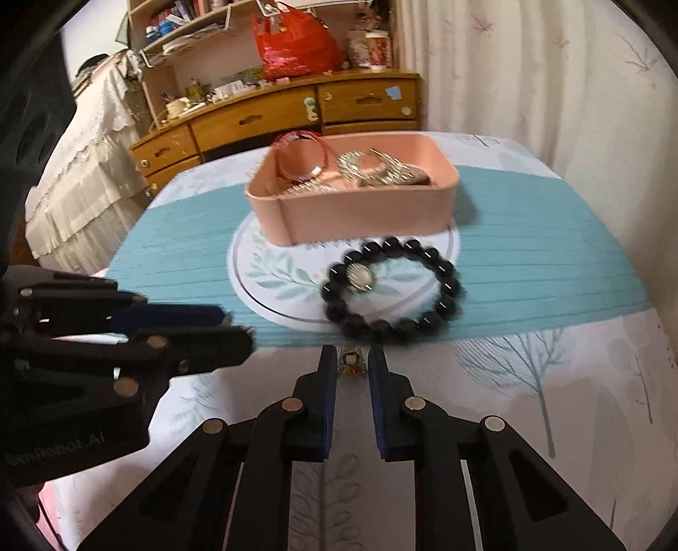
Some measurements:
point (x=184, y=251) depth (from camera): 235 mm
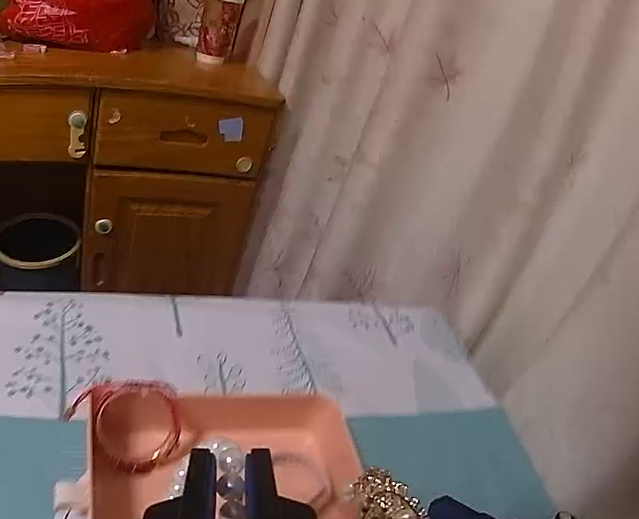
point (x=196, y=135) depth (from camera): 908 mm
